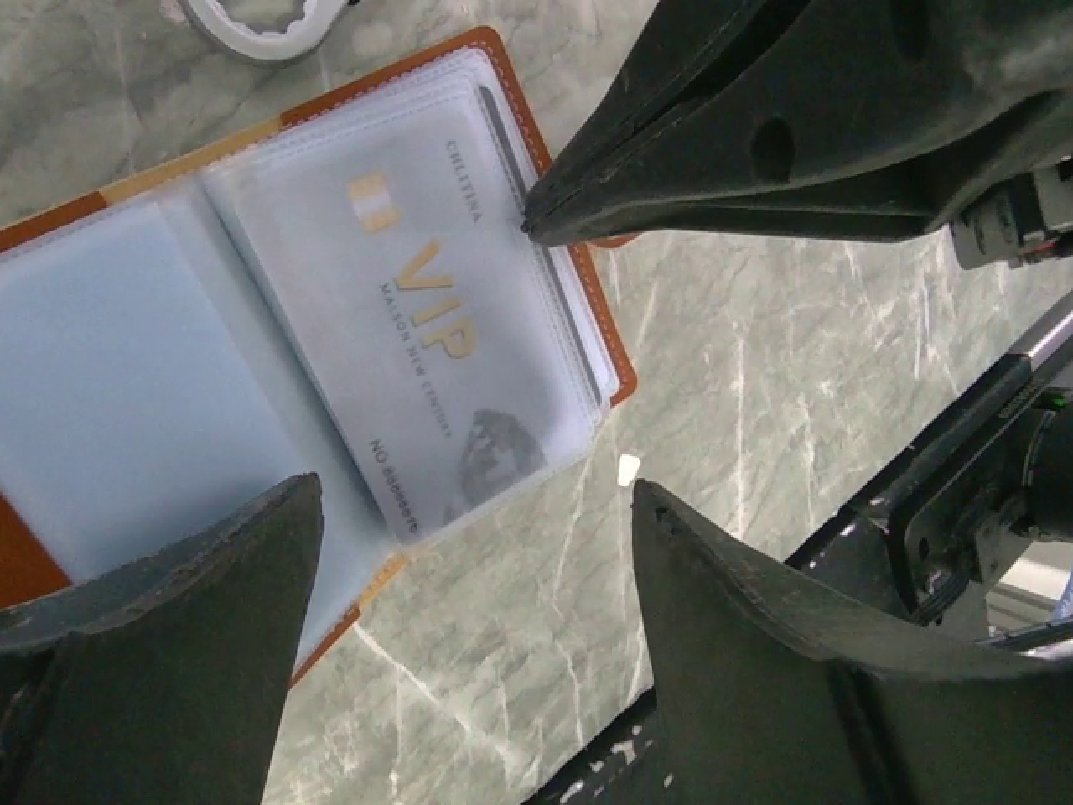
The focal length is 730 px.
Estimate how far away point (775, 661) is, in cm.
7.1
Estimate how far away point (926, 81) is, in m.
0.063
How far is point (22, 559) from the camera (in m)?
0.109
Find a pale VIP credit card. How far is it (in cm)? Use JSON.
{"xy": [371, 202], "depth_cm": 15.2}
